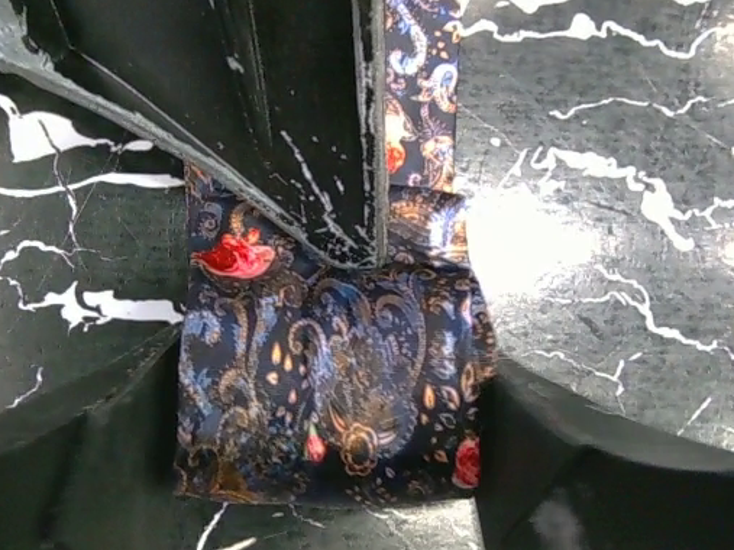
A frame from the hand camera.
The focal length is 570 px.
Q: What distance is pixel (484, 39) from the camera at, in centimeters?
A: 16.3 cm.
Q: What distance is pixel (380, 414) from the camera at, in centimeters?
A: 10.7 cm.
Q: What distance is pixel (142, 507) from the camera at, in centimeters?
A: 10.9 cm.
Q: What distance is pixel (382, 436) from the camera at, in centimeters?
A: 10.7 cm.
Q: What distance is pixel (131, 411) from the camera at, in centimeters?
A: 10.0 cm.
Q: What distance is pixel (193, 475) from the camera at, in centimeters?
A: 10.5 cm.
